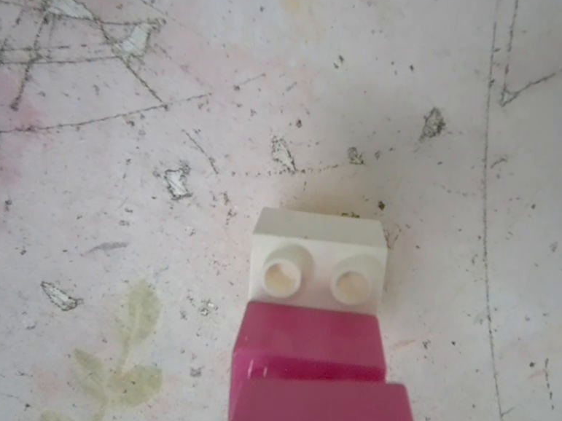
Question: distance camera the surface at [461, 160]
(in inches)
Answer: Roughly 6 inches.

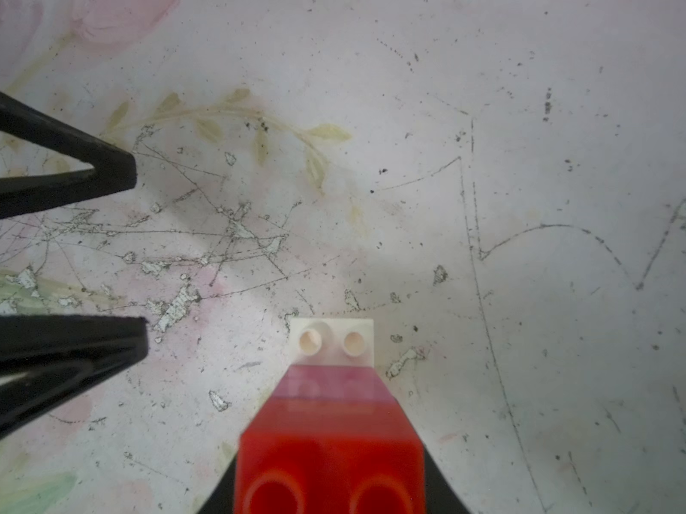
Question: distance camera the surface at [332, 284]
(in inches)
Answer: Roughly 7 inches.

